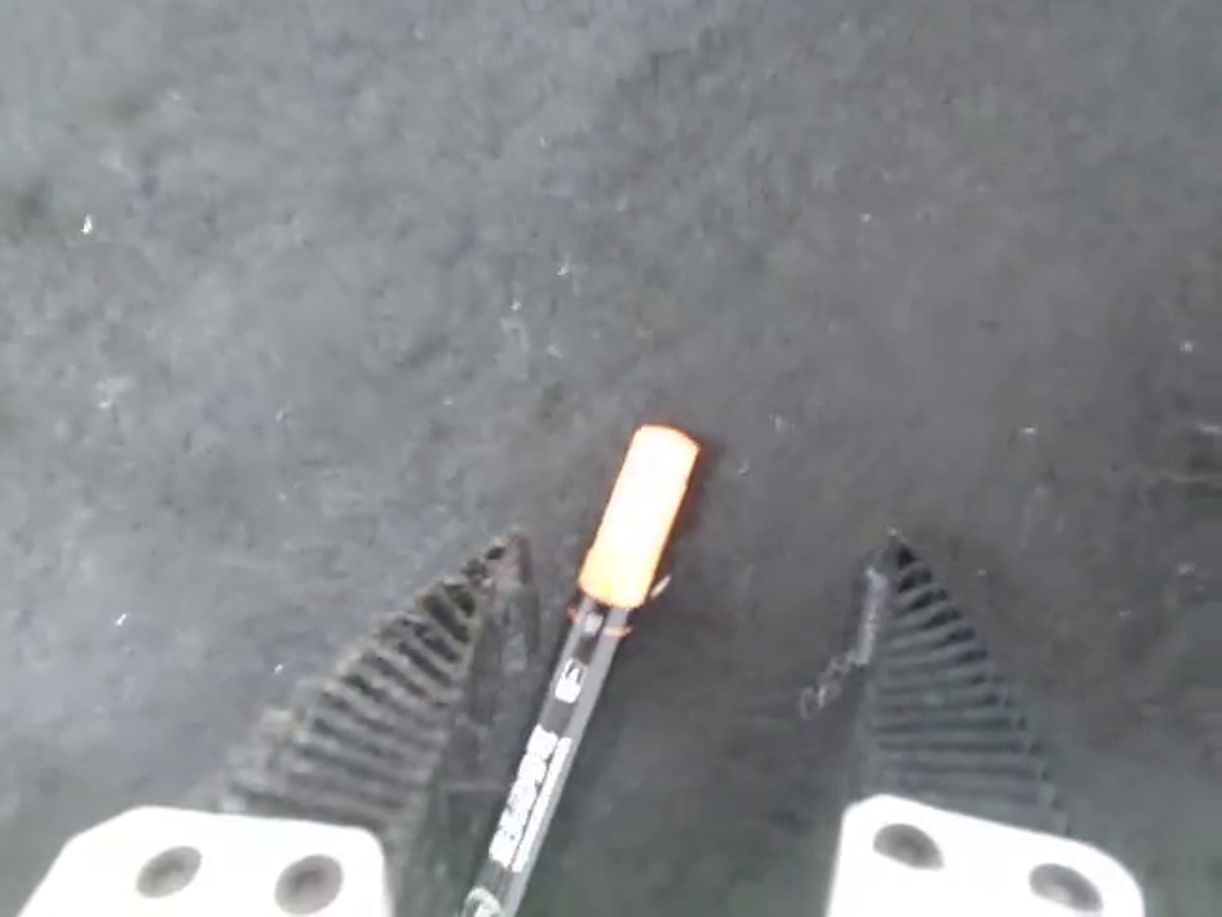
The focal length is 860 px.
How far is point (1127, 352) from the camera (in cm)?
13.3
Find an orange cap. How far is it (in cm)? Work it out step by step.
Pixel: (640, 511)
Edge pixels: (606, 602), (675, 428)
Span in pixels = √((675 − 606)² + (602 − 428)²) = 187 px
True span ≈ 2.9 cm
Distance from the camera = focal length × true span / span in pixels = 860 × 2.9 / 187 = 13.3 cm
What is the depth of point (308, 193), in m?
0.133
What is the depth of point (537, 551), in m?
0.143
